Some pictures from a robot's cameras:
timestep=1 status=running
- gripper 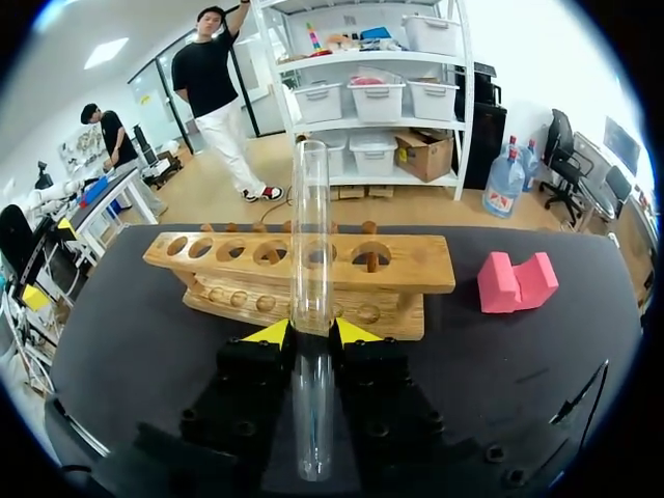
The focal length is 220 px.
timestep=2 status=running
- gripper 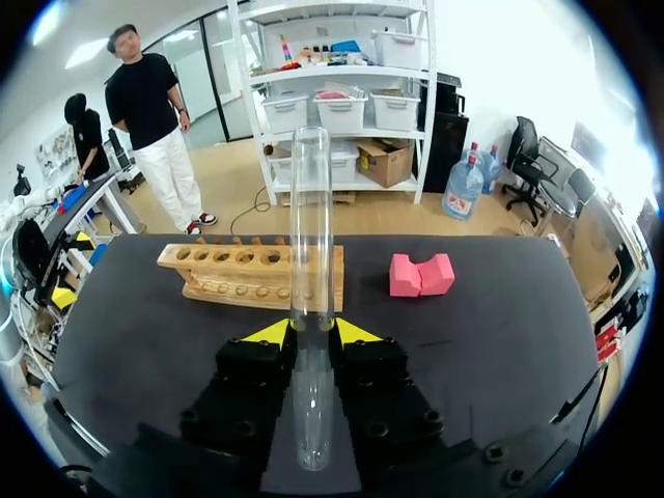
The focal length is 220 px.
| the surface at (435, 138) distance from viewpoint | 4ft |
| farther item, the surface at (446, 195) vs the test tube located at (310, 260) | The surface at (446, 195) |
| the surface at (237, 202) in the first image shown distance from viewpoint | 6ft |
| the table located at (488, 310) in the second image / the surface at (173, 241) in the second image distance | 2ft |
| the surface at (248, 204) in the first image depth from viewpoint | 6ft |
